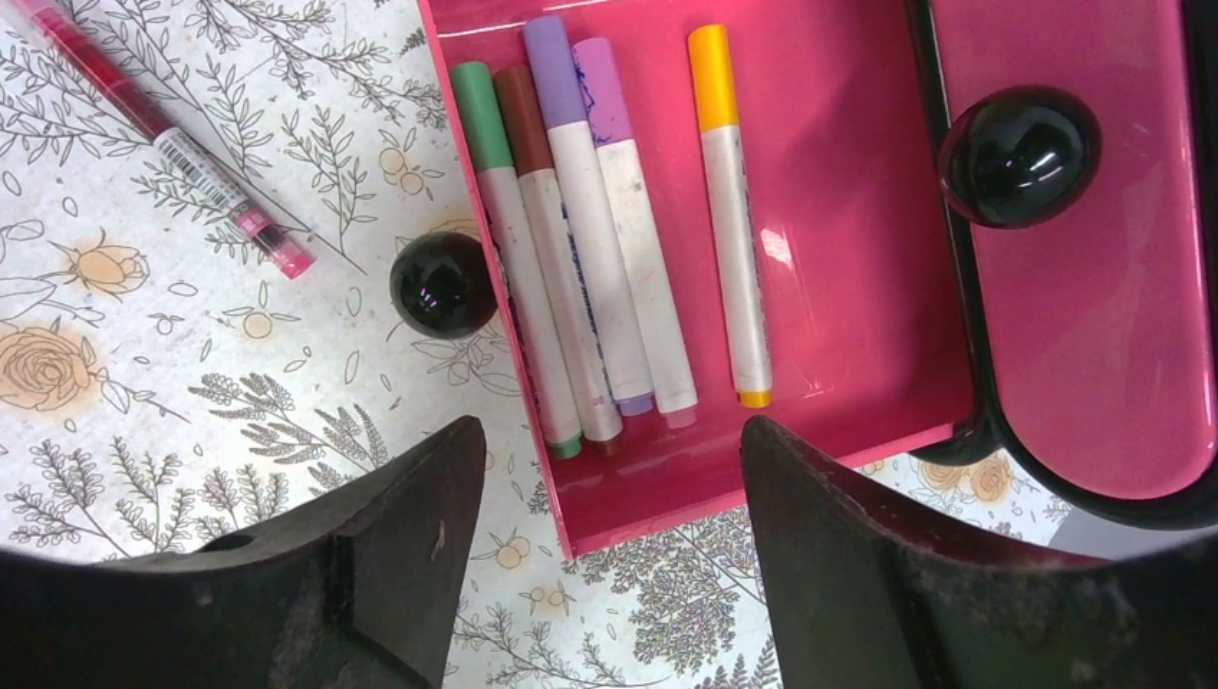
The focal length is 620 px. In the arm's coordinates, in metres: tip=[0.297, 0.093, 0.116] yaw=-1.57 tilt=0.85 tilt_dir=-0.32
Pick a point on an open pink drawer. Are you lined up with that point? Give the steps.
Open pink drawer: pixel (848, 287)
Spot straight below the gripper: (556, 395)
Error right in the image ≈ 0.104 m
Error up in the image ≈ 0.034 m
Image right, in the arm's axes = (cos(yaw), sin(yaw)) = (cos(-1.57), sin(-1.57)) = (0.001, -1.000)
Image up, in the arm's axes = (-sin(yaw), cos(yaw)) = (1.000, 0.001)
Move = error right · image right + error up · image up = 0.104 · (0.001, -1.000) + 0.034 · (1.000, 0.001) = (0.034, -0.104) m
Goal = tip + move = (0.297, 0.093) + (0.034, -0.104) = (0.331, -0.011) m
Length of the move = √(0.034² + (-0.104)²) = 0.109 m
Lined up (within 0.02 m)? 0.109 ≥ 0.02, so no
